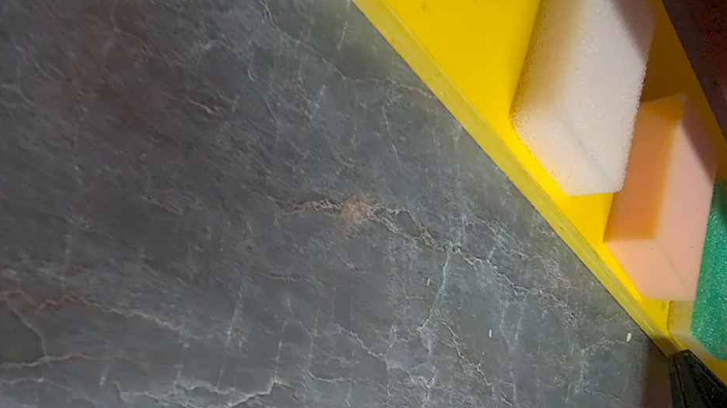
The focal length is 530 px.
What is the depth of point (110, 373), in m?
0.16
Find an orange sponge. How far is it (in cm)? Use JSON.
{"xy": [658, 215], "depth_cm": 30.5}
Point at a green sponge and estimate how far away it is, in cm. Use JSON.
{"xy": [699, 319], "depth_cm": 37.7}
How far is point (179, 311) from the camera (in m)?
0.17
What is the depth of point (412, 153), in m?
0.24
